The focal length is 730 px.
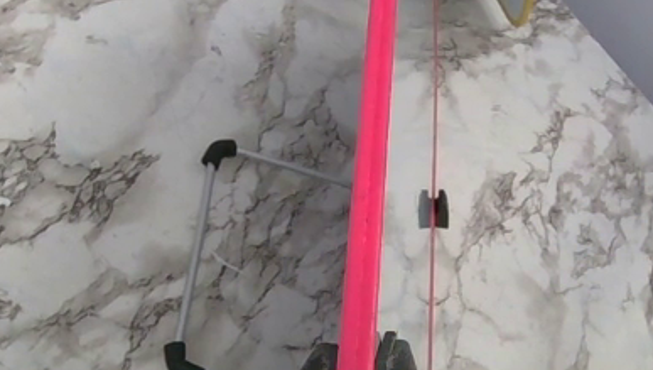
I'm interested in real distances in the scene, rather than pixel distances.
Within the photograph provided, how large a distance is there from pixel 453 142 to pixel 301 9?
157mm

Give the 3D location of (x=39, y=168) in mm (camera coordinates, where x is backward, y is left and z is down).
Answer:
(-402, 150, -8)

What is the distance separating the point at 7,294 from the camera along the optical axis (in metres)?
0.36

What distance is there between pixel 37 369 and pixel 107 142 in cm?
13.8

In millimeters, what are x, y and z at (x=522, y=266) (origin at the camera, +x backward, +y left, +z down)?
(-556, -153, 63)

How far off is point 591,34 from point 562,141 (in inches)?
9.54

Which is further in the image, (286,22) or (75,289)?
(286,22)

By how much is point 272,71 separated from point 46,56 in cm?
14.9

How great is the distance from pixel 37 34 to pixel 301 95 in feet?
0.56

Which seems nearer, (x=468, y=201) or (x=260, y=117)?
(x=260, y=117)

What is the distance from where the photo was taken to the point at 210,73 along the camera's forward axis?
0.50m

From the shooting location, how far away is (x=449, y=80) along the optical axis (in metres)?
0.63

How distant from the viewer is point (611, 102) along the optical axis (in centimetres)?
76.9

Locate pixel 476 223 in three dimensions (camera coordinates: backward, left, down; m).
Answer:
(-0.555, -0.116, 0.030)

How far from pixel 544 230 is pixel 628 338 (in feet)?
0.38

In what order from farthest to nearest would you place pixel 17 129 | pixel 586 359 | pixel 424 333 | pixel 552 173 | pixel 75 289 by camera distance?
pixel 552 173 → pixel 586 359 → pixel 424 333 → pixel 17 129 → pixel 75 289

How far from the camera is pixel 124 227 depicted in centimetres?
40.6

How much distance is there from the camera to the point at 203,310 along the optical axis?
0.40 meters

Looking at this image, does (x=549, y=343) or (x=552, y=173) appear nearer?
(x=549, y=343)

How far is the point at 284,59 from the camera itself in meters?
0.54

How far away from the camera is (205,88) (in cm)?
48.7

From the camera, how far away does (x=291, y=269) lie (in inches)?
17.53

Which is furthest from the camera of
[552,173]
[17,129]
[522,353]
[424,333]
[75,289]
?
[552,173]
